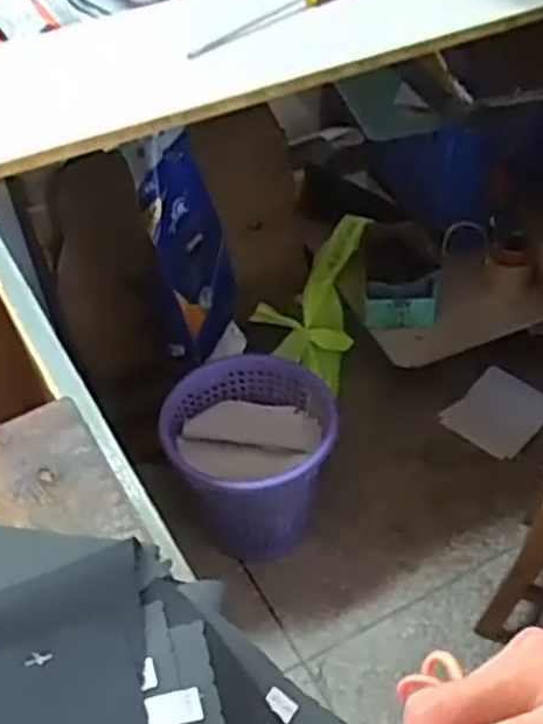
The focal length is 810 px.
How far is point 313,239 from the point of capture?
196.6cm

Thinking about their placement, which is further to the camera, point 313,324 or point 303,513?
point 313,324

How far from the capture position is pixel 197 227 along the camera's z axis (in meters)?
1.444

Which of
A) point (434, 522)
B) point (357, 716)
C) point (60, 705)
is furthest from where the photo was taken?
point (434, 522)

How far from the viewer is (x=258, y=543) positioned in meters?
1.441

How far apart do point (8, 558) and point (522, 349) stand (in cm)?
128.2

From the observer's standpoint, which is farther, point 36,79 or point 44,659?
point 36,79

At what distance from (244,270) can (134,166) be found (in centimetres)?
61.4

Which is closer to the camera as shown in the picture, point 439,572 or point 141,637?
point 141,637

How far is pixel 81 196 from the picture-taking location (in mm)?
1534

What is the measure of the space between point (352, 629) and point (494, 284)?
0.712m

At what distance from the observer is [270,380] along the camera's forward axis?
148.3cm

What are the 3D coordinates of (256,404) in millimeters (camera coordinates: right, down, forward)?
(-28, 81, 1495)

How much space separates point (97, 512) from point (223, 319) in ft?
3.272

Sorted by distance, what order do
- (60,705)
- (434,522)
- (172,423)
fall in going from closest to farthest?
(60,705)
(172,423)
(434,522)

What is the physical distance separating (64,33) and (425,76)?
0.660 metres

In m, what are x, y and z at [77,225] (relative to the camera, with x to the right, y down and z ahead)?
(-0.372, -0.257, 1.572)

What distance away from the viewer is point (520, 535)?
4.982 feet

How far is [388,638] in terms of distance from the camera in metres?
1.364

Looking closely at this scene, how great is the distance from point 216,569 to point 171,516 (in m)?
0.129

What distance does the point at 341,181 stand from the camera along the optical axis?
1.946 m

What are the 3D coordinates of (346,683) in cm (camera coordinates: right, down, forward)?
(12.6, 53.8, 130.5)

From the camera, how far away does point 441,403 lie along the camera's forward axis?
165.6 centimetres
